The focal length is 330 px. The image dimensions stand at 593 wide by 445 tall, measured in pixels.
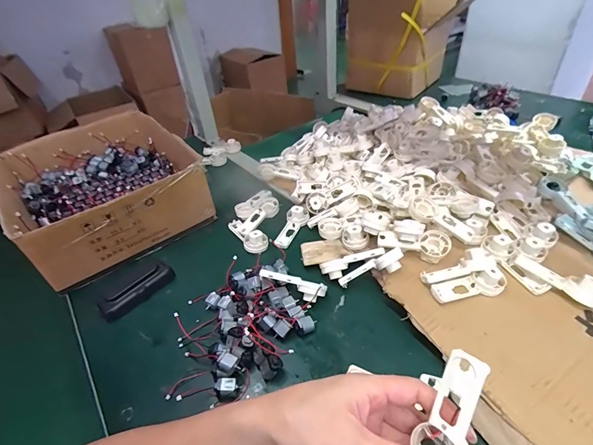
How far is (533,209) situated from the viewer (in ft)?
1.74

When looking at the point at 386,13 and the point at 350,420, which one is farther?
the point at 386,13

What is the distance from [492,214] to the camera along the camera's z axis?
1.679 feet

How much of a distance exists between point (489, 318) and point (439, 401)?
20.2 cm

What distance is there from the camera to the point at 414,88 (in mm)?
1052

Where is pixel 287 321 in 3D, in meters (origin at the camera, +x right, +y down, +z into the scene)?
(-0.011, 0.123, 0.412)

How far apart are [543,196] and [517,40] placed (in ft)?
4.35

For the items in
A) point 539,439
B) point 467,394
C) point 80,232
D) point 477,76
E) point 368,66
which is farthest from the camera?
point 477,76

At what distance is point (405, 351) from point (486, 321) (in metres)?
0.10

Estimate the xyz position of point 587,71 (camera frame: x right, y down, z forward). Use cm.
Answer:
(139.8, -72.2, 162.8)

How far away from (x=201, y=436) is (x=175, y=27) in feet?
2.86

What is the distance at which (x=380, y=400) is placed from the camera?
0.814ft

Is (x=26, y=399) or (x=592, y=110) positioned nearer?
(x=592, y=110)

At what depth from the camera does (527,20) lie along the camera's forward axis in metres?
1.42

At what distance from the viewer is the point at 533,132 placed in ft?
2.15

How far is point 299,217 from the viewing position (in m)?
0.58

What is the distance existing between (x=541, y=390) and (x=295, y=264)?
12.57 inches

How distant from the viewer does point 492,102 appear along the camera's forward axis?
2.897 ft

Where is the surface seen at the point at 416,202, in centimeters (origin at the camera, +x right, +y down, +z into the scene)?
(17.2, -2.8, 48.2)

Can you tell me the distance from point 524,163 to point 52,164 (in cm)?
92.9

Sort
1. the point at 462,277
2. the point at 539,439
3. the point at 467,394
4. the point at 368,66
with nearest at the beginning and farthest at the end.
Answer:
the point at 467,394
the point at 539,439
the point at 462,277
the point at 368,66

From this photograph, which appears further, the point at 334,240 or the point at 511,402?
the point at 334,240

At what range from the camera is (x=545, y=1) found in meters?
1.35
